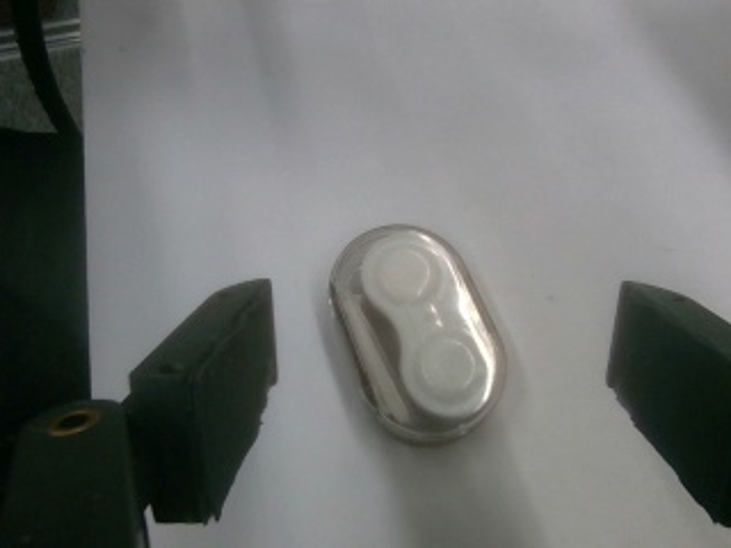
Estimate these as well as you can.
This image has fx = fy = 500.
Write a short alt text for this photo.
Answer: A small oval case with a clear top lies on a white surface between two dark gripper fingers.
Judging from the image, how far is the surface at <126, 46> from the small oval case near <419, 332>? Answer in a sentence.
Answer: They're about 0.171 m apart.
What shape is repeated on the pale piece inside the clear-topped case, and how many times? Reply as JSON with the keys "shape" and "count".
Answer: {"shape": "circle", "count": 2}
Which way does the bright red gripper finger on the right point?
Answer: It isn't red; it's dark, nearly black, and points left.
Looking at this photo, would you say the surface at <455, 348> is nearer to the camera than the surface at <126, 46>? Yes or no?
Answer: yes
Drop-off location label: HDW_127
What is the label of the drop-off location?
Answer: HDW_127
